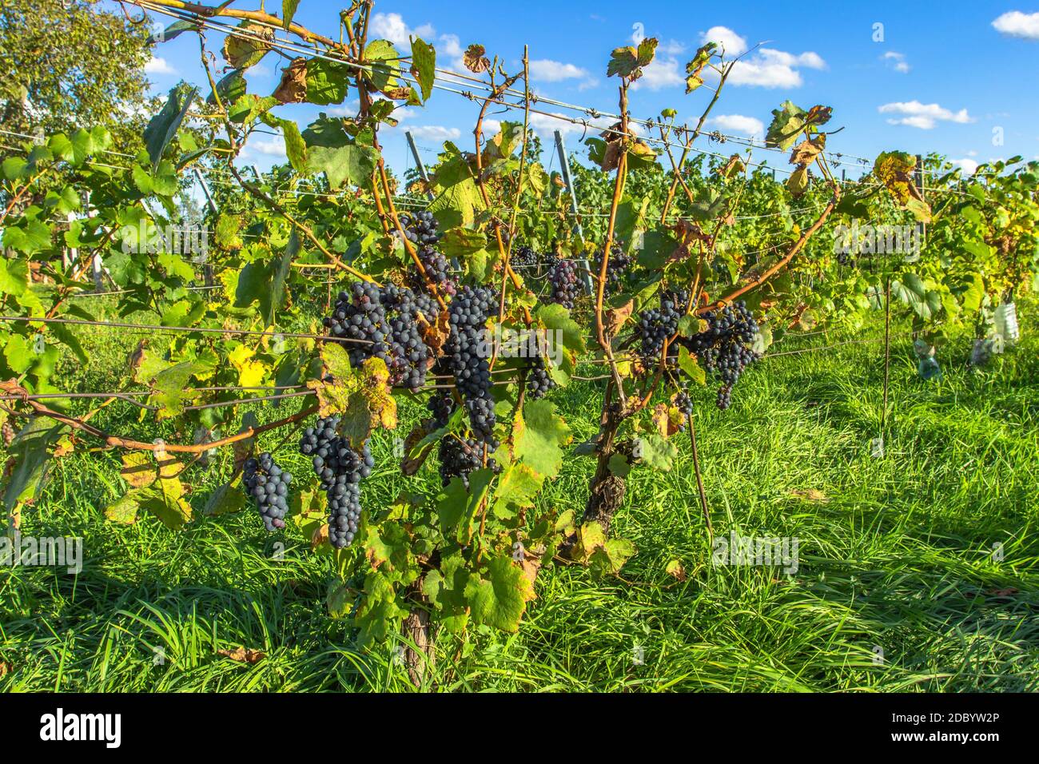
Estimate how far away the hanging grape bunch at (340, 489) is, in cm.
173.0
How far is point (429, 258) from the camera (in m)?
1.851
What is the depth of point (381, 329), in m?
1.608
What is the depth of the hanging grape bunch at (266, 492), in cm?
173.3
